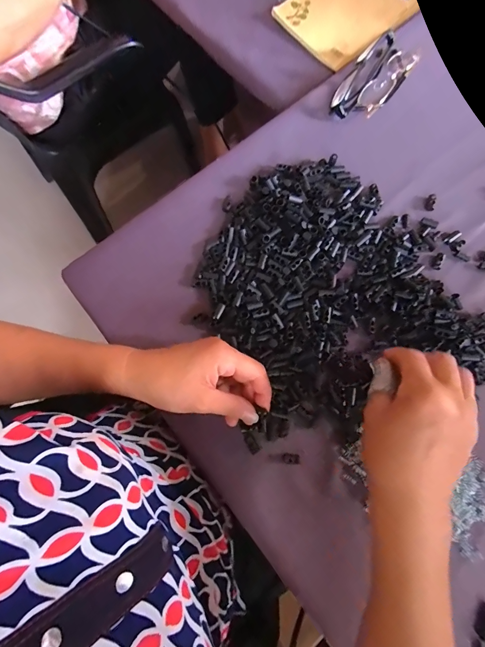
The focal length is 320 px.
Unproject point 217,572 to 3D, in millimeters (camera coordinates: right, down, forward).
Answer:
(-23, 230, 297)

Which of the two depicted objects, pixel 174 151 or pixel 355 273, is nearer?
pixel 355 273

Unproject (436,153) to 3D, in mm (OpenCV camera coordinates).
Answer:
(244, -214, 406)

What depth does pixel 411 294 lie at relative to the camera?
0.343m

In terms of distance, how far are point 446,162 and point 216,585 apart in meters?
0.533

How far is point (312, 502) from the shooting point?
0.320 meters

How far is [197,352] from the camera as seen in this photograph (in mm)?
280

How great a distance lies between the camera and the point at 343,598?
279mm

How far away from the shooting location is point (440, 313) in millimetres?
339

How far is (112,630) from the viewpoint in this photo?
183mm

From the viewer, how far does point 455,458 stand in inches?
9.14

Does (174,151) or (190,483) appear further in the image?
(174,151)

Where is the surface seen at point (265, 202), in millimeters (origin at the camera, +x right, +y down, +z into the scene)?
(26, -138, 369)

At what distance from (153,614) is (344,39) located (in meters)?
0.676

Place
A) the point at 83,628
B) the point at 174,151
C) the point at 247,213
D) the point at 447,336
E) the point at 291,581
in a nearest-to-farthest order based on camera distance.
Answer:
1. the point at 83,628
2. the point at 291,581
3. the point at 447,336
4. the point at 247,213
5. the point at 174,151

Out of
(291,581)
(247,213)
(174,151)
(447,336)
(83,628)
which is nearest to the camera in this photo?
(83,628)

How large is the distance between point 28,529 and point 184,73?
915mm

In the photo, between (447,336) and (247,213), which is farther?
(247,213)

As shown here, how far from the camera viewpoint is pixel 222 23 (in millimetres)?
464

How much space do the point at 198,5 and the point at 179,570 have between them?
2.252 feet

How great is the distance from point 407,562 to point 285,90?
1.804ft

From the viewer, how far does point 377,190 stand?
15.31 inches

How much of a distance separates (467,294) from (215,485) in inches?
14.34
